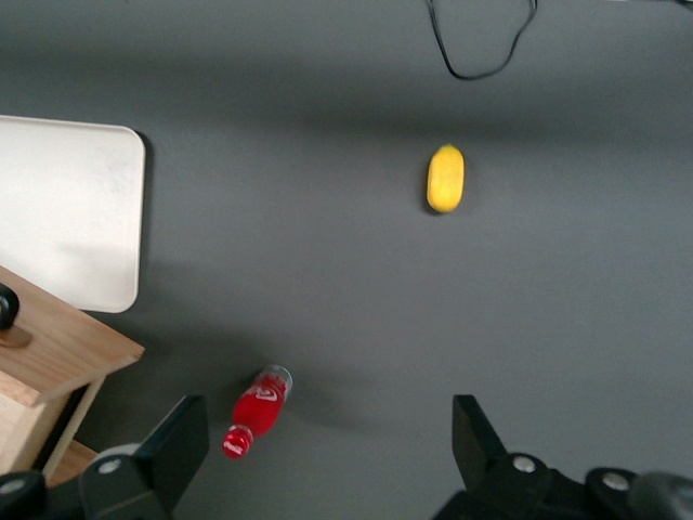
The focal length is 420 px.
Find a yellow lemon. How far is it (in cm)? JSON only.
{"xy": [445, 179], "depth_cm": 54.7}
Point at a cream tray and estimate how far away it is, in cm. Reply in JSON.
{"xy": [65, 217], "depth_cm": 61.0}
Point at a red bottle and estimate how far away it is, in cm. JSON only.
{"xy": [258, 412], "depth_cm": 48.9}
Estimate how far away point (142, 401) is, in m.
0.63
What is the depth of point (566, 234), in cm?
59.7
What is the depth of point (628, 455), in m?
0.62
